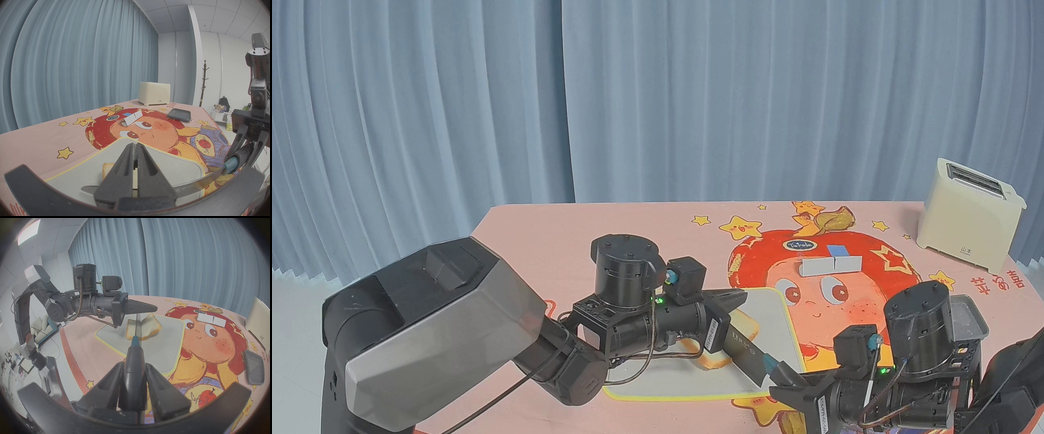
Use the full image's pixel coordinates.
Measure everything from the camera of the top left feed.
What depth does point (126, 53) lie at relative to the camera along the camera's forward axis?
1171 mm

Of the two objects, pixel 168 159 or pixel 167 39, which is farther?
pixel 167 39

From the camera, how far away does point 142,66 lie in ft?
5.540

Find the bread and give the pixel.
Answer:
(107,170)

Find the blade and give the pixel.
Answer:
(194, 185)

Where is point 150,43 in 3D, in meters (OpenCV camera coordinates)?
(0.456, -1.782, 1.848)

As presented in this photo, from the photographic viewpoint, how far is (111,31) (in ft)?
2.669

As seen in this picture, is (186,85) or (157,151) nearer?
(157,151)

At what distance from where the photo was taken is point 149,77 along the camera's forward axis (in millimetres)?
2079

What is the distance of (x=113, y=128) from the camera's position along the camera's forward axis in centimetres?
25.3

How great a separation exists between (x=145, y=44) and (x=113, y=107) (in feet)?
6.410

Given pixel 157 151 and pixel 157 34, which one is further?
pixel 157 34

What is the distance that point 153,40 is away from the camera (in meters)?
1.993

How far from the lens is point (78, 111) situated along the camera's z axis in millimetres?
749

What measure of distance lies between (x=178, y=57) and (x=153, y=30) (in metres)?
1.175

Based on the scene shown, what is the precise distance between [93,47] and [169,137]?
106.5 cm

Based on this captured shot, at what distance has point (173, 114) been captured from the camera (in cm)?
38.4

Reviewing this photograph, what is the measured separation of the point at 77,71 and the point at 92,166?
86.0cm

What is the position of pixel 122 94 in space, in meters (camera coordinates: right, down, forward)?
(-0.206, -0.216, 1.305)
